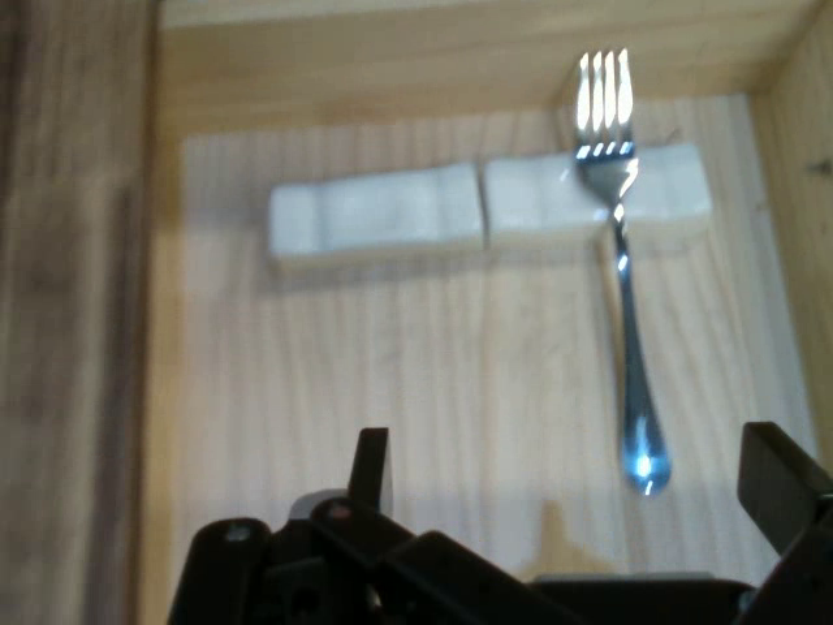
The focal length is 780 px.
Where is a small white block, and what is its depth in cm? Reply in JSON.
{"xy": [380, 215], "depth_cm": 38.6}
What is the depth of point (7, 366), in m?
0.280
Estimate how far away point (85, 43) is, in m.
0.317
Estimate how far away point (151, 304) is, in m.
0.301
